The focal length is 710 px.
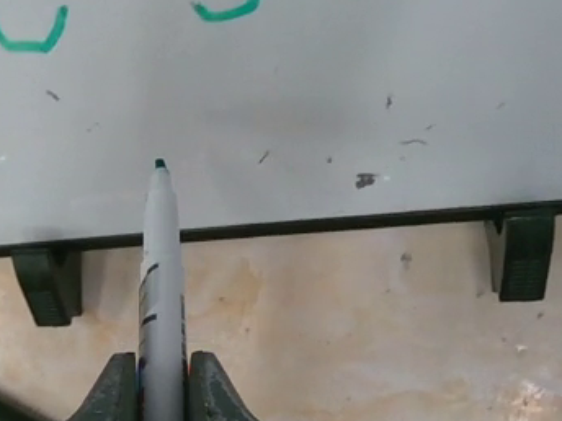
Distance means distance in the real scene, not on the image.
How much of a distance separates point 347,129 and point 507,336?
3.53 inches

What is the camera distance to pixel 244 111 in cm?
20.2

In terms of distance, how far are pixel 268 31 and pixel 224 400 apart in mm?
108

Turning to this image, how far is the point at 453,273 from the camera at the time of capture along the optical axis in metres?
0.242

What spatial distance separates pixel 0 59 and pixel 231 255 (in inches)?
4.05

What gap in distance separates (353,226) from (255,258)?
3.8 cm

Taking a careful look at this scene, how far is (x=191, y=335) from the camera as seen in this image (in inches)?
9.77

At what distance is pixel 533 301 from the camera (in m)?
0.238

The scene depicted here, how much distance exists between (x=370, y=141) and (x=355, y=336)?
0.232ft

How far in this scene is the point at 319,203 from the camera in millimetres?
225

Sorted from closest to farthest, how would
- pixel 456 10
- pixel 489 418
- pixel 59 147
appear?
pixel 456 10
pixel 59 147
pixel 489 418

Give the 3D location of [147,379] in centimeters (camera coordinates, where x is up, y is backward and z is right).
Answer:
(-2.9, -11.7, -2.3)

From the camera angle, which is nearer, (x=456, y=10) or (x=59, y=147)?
(x=456, y=10)

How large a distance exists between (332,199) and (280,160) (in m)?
0.023

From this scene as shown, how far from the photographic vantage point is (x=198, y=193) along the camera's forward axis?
8.77 inches

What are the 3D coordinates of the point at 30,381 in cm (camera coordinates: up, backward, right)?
(-6.4, -25.1, -9.4)

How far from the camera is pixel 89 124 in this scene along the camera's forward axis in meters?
0.204

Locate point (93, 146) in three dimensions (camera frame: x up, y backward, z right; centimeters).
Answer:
(1.9, -20.9, -5.7)

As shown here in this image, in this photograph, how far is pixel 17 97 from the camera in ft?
0.645

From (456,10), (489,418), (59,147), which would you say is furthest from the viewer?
(489,418)

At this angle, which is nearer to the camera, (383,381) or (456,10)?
(456,10)

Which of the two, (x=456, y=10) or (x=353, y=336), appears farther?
(x=353, y=336)

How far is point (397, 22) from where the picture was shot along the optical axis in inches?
7.23
